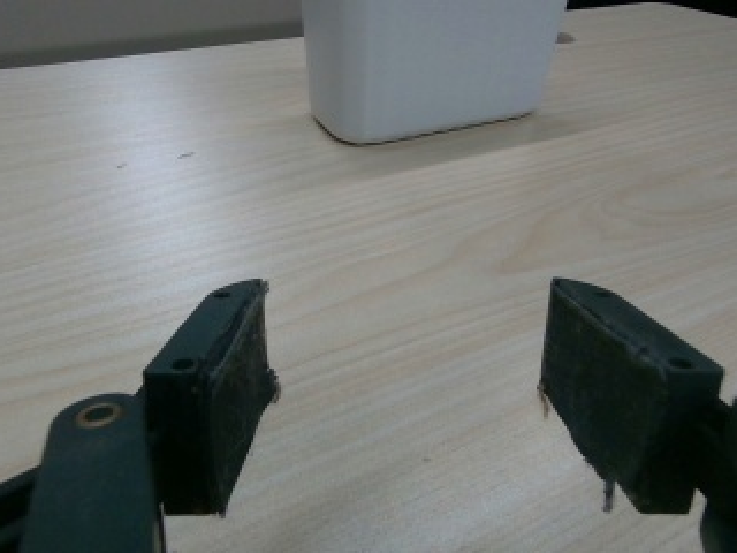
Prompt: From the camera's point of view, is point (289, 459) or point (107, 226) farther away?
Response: point (107, 226)

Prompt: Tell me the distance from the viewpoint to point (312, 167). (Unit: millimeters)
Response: 254

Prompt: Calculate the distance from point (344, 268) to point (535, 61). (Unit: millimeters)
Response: 190

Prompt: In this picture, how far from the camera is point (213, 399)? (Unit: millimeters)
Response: 68

